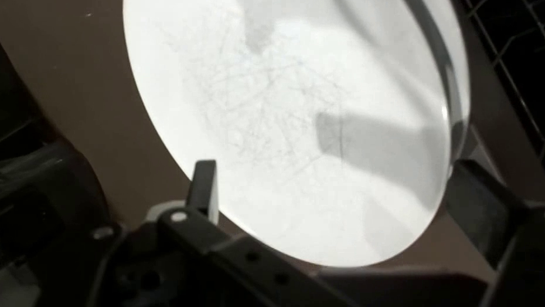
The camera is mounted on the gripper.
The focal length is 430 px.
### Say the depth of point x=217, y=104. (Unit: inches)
roughly 8.7 inches

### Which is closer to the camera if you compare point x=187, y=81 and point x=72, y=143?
point x=187, y=81

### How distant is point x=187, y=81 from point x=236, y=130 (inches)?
roughly 1.5 inches

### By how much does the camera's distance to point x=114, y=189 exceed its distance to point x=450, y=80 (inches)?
roughly 14.6 inches

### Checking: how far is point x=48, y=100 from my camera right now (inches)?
roughly 20.0 inches

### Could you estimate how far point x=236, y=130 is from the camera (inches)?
roughly 8.7 inches

